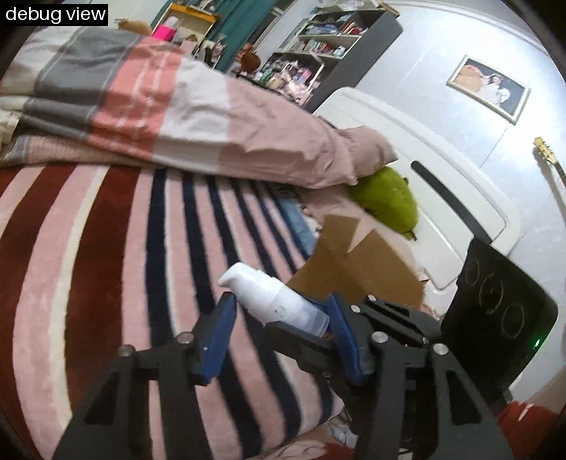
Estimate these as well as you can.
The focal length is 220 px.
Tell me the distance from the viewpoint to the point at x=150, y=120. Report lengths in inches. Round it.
about 13 inches
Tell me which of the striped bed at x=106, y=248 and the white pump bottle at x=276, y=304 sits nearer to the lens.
the white pump bottle
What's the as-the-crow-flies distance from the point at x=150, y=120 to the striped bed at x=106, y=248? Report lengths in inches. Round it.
about 11 inches
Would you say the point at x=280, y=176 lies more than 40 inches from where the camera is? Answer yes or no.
no
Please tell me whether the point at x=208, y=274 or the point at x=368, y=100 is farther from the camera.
the point at x=368, y=100
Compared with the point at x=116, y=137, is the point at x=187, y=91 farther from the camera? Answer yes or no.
yes
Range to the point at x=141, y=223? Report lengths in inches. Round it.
about 12 inches
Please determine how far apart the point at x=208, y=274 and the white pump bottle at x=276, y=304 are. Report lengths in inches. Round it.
about 9 inches
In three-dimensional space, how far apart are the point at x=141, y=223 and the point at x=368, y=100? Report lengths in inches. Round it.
about 55 inches
